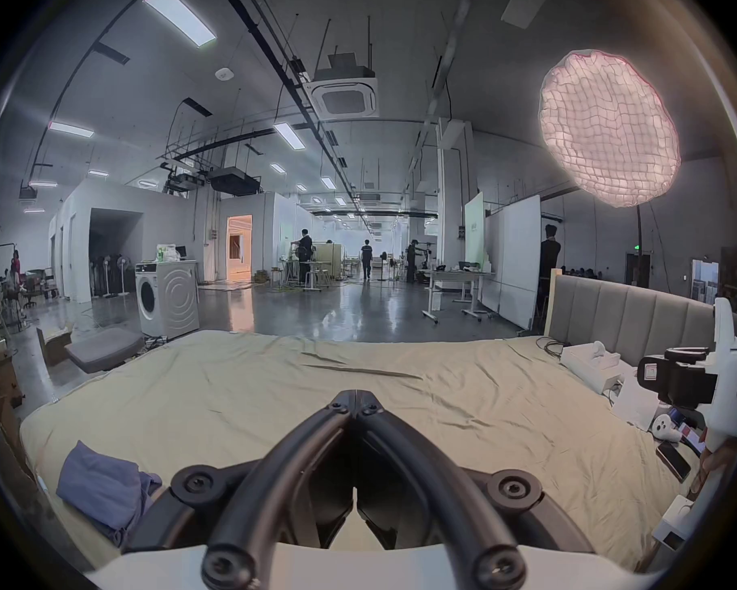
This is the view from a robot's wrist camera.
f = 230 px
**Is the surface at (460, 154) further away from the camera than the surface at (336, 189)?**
No

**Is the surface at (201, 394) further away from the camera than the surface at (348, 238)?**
No

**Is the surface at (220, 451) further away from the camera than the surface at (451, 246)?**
No

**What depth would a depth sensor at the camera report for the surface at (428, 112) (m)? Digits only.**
4.0

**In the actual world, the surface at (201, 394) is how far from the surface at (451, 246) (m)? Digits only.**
6.1

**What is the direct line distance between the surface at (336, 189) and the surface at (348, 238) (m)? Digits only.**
1.8

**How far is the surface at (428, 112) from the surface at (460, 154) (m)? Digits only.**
1.8

